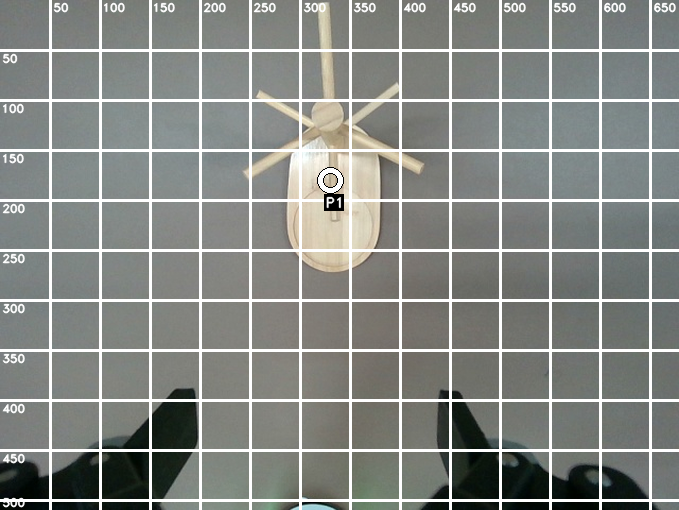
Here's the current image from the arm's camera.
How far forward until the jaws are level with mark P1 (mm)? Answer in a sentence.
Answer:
Mark P1 is 425mm ahead.
